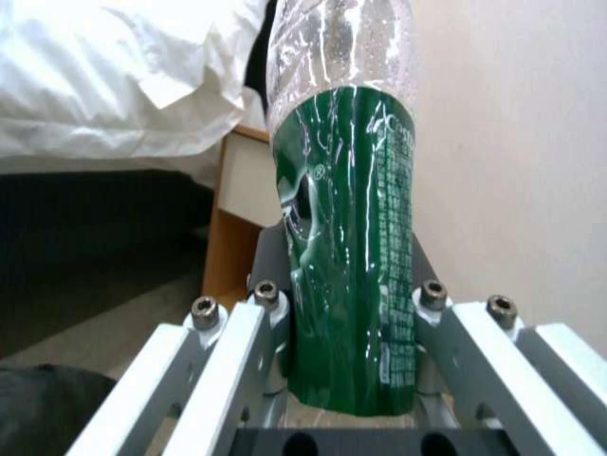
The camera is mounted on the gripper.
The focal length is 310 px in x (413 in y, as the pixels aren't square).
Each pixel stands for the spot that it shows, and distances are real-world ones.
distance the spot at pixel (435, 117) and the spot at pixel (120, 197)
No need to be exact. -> 862 millimetres
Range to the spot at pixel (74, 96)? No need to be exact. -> 447 millimetres
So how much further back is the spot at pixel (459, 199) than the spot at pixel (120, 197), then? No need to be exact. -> 297 millimetres
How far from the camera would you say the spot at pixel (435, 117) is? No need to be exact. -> 936 millimetres
